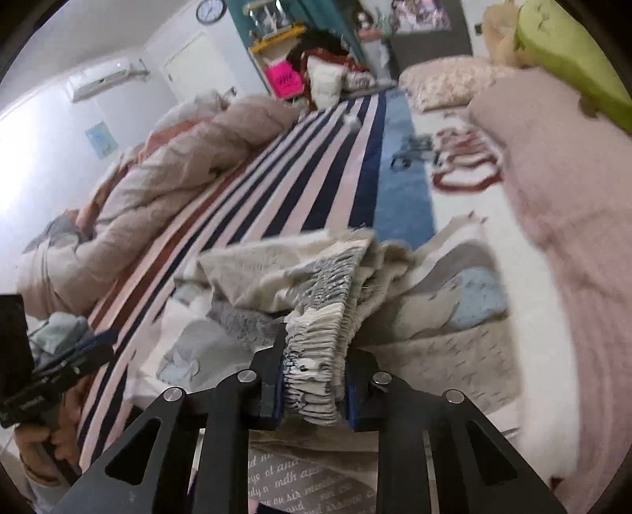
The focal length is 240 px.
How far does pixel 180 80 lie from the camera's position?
7.246 ft

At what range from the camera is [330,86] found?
1.321 meters

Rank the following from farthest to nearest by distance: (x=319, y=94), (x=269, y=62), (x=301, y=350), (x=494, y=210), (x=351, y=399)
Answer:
(x=269, y=62)
(x=319, y=94)
(x=494, y=210)
(x=301, y=350)
(x=351, y=399)

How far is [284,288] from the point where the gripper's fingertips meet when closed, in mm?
33

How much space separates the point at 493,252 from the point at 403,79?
1.005 metres

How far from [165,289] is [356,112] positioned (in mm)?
750

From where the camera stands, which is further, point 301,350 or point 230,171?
point 230,171

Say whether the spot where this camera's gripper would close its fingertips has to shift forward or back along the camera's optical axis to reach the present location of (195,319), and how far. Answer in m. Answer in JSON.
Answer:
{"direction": "forward", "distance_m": 0.053}

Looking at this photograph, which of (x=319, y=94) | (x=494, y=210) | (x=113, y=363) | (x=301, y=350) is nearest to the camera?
(x=301, y=350)

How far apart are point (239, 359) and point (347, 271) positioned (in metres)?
0.087

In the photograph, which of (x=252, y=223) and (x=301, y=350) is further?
(x=252, y=223)

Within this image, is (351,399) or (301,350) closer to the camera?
(351,399)

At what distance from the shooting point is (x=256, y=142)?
756mm

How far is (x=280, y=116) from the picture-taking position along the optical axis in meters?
0.778

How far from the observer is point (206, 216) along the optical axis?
1.680 ft

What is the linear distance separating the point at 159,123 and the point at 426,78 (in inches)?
33.38

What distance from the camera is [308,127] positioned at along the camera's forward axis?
74.8 cm

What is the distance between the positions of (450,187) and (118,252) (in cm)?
72.4

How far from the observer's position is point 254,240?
0.340 meters

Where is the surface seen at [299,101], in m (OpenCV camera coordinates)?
(-0.108, -1.766, 2.116)

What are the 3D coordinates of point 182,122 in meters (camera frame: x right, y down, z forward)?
(-0.438, -0.507, 0.640)

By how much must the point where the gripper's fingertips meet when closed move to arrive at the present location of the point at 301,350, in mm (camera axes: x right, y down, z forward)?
(-4, -6, -41)

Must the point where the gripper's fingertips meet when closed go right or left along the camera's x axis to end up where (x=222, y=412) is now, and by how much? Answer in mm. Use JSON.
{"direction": "left", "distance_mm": 26}

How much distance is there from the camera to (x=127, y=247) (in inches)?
20.48

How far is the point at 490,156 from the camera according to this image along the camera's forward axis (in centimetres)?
23.6

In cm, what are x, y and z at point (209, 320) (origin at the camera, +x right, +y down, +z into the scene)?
(-7.7, 3.9, 17.4)

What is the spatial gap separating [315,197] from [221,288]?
0.228 metres
